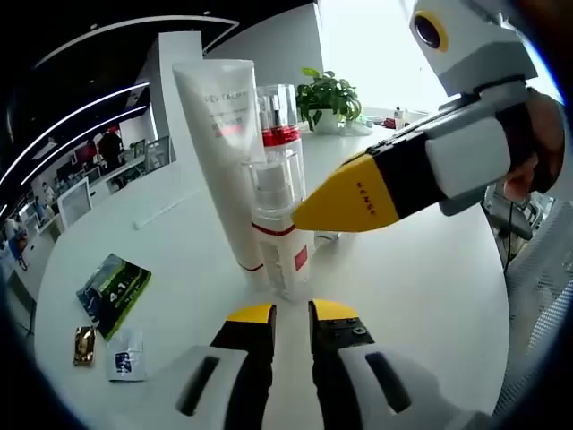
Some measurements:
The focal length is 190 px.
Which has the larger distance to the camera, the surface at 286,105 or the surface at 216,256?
The surface at 216,256.
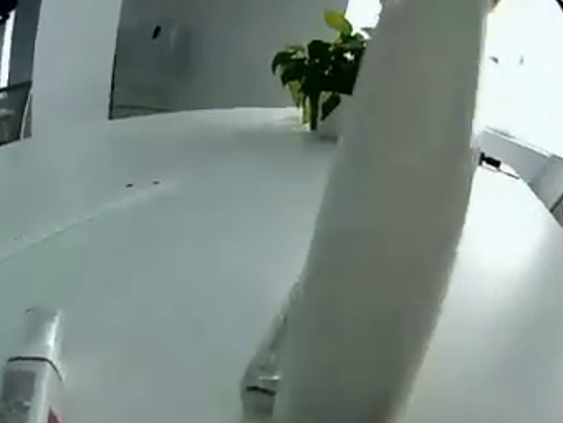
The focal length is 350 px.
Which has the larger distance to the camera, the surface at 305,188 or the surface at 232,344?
The surface at 305,188.
